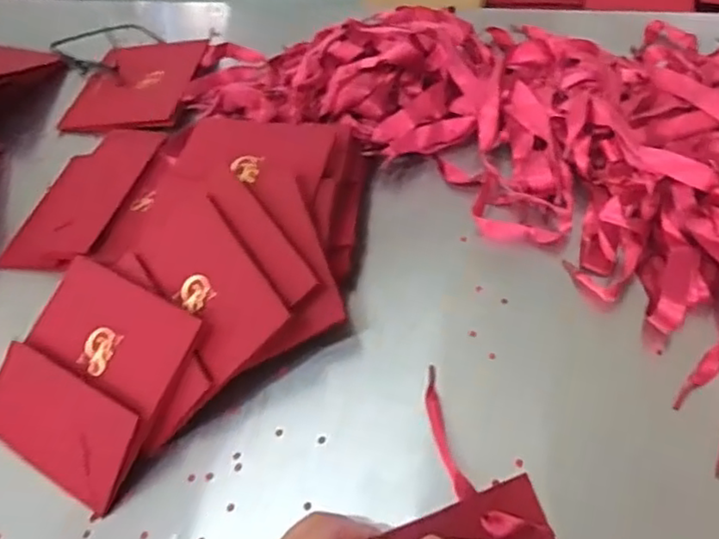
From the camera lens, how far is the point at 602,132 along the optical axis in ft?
1.746

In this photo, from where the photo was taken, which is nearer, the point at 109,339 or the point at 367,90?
the point at 109,339

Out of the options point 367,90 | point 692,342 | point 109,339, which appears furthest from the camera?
point 367,90

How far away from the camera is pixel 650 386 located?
1.513 feet

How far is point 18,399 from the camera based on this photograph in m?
0.538

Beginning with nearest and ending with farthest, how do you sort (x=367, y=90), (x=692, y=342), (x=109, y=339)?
(x=692, y=342)
(x=109, y=339)
(x=367, y=90)

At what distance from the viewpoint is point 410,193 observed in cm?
60.3

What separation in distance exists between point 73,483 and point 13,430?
0.073 metres

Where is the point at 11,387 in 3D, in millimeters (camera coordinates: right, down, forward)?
(-256, 83, 543)

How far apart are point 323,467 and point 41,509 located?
191 millimetres

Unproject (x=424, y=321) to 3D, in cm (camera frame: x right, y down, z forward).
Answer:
(5.4, 3.9, 50.8)

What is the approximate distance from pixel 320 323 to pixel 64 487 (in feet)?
0.654

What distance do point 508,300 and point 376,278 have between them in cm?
11.9

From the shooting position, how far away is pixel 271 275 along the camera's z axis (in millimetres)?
501

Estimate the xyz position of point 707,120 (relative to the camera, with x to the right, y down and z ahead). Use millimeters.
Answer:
(312, -132, 507)

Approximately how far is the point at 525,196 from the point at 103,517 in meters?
0.390

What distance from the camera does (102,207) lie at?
633mm

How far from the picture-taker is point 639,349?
46.9 cm

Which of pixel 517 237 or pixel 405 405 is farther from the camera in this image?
pixel 517 237

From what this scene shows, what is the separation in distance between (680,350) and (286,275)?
30.8 centimetres

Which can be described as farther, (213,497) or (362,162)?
(362,162)

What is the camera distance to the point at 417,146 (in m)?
0.584

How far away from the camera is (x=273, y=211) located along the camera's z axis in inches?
20.58
